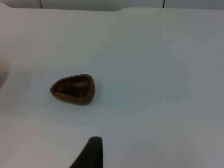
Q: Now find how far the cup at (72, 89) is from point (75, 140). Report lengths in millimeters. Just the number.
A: 119
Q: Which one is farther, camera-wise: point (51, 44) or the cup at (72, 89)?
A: point (51, 44)
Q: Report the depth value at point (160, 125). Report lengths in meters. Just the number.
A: 0.440
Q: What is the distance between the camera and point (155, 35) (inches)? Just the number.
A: 24.9
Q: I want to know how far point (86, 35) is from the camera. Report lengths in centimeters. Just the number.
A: 64.6
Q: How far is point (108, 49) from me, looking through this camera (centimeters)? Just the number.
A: 60.1
